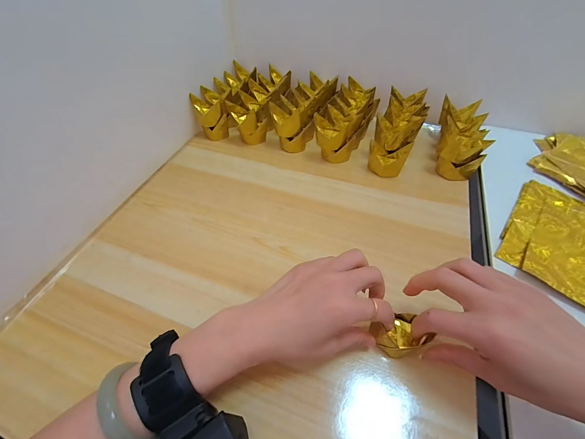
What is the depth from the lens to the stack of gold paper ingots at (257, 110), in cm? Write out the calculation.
Edges: (274, 68), (242, 141)
Actual size parallel to the image plane ≈ 14.5 cm
Size in pixels = √((274 - 242)² + (141 - 68)²) = 80 px
Focal length ≈ 280 px
Depth = focal length · actual size / size in pixels = 280 · 14.5 / 80 = 50.8 cm
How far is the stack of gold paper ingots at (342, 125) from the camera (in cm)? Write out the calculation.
Edges: (359, 84), (323, 158)
Actual size parallel to the image plane ≈ 14.0 cm
Size in pixels = √((359 - 323)² + (158 - 84)²) = 82 px
Depth = focal length · actual size / size in pixels = 280 · 14.0 / 82 = 47.8 cm
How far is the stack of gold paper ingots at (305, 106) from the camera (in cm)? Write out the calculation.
Edges: (317, 76), (281, 147)
Actual size parallel to the image plane ≈ 14.1 cm
Size in pixels = √((317 - 281)² + (147 - 76)²) = 80 px
Depth = focal length · actual size / size in pixels = 280 · 14.1 / 80 = 49.4 cm
